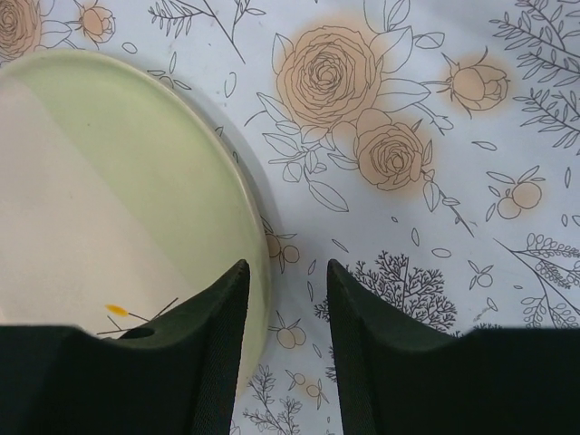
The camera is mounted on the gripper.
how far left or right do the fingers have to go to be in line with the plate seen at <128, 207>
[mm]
80 left

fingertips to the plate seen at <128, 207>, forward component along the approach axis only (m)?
0.037

